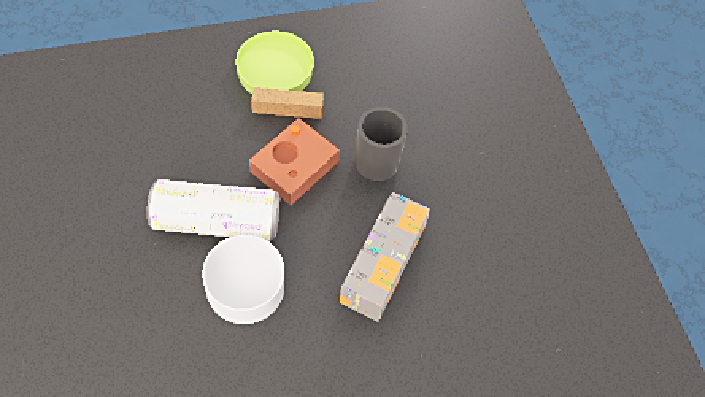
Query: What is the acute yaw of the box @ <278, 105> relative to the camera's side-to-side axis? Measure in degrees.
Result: 4°
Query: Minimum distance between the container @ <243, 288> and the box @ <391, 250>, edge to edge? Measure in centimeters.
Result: 5.8 centimetres
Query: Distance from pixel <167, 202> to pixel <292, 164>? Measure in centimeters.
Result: 14.6 centimetres
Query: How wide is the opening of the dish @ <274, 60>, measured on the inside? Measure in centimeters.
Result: 9.3 centimetres
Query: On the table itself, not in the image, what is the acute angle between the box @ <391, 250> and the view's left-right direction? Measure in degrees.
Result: 64°
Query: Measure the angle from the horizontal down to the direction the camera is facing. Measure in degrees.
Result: 61°
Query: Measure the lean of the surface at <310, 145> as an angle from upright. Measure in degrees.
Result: 90°
